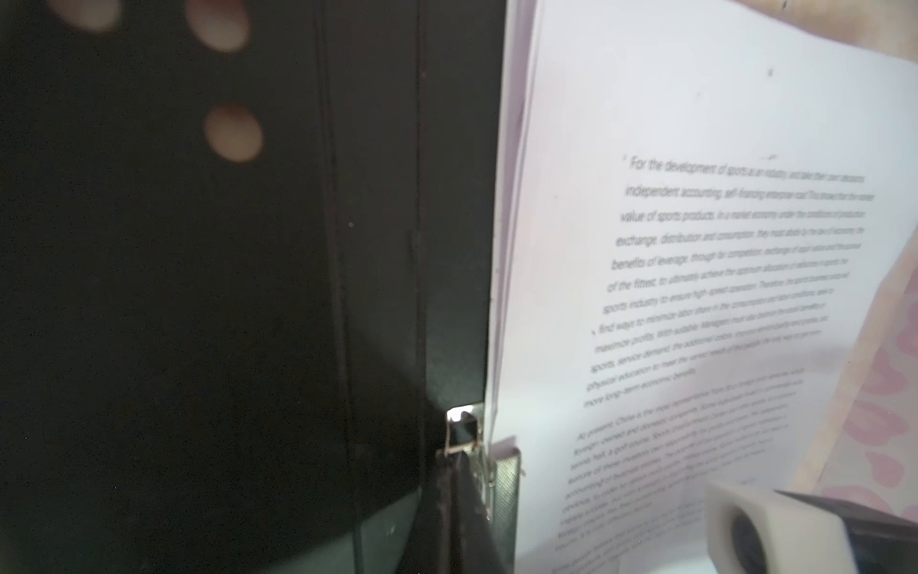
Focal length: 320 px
side offset from the jaws to the paper located at (715, 196)	9.6 cm right
EE-frame vertical error the paper located at (715, 196)	6.3 cm up
the paper located at (715, 196) forward separation from the fingertips along the approach axis	5.3 cm
